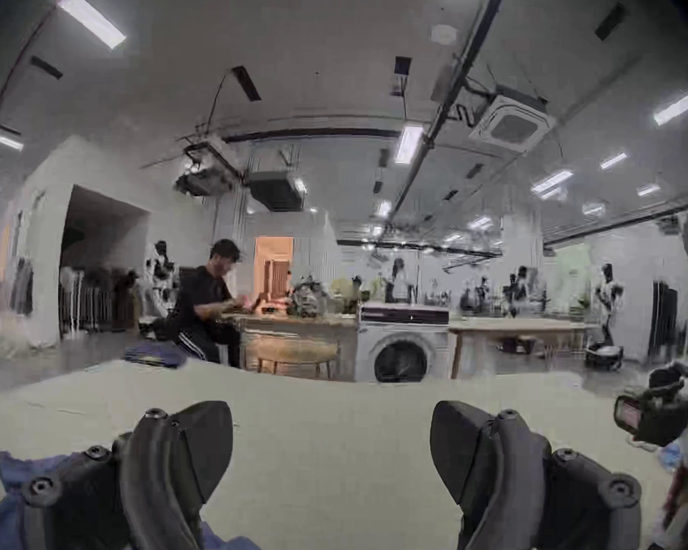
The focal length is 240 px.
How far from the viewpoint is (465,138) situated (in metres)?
5.502

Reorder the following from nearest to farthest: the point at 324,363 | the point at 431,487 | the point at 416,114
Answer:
1. the point at 431,487
2. the point at 324,363
3. the point at 416,114

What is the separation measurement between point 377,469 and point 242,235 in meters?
6.918

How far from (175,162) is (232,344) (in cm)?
597.2

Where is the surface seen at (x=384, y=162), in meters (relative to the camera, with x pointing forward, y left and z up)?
(7.510, -1.389, 3.795)

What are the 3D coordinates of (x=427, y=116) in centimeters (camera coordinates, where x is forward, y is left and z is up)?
(412.9, -176.7, 330.4)

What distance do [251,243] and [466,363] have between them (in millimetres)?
6161

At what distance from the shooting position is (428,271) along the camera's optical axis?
8.392m

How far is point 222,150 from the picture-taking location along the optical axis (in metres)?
3.690

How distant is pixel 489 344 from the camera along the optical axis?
457.7 cm

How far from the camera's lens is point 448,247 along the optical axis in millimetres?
8367

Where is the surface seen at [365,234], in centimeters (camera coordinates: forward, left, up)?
(870.5, -79.1, 146.8)

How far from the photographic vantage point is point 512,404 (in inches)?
24.93

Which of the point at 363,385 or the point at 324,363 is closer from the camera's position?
the point at 363,385

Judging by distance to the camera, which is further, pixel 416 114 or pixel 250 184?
pixel 250 184

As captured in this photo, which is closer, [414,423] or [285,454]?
[285,454]

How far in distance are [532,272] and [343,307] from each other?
18.246ft

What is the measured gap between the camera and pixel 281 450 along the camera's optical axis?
0.422 m

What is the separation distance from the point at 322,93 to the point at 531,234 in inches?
256.67

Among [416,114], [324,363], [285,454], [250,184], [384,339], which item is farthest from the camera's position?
[250,184]

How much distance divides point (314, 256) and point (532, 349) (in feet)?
18.541

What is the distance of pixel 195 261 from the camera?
17.562ft

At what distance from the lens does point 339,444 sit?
1.553 feet
